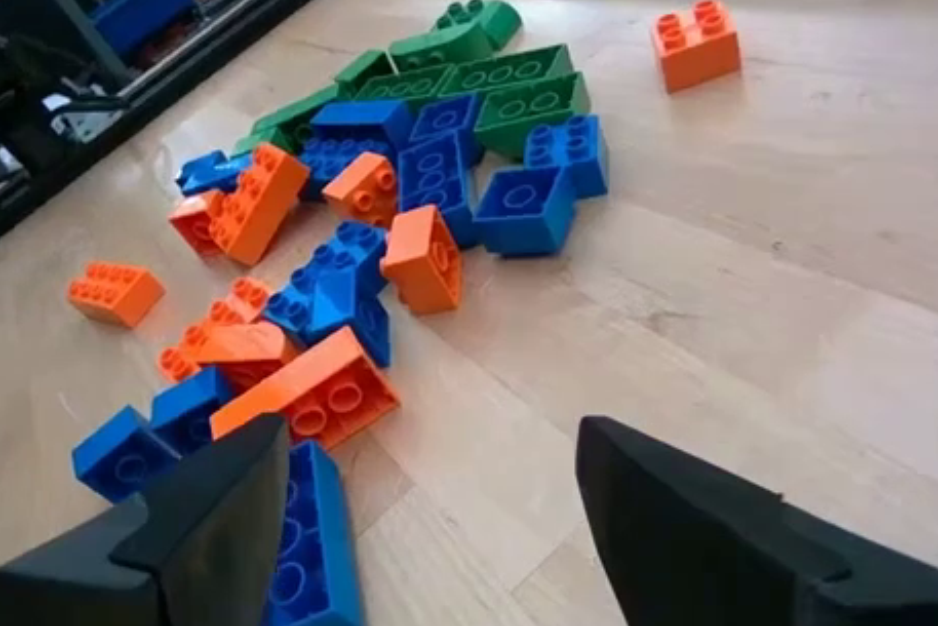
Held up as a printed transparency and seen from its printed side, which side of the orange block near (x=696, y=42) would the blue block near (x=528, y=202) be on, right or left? left
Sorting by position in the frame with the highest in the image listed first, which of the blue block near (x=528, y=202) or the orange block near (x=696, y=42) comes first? the orange block
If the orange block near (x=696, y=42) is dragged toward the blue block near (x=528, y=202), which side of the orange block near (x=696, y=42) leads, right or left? left
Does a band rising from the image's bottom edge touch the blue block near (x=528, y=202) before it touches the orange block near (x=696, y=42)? yes
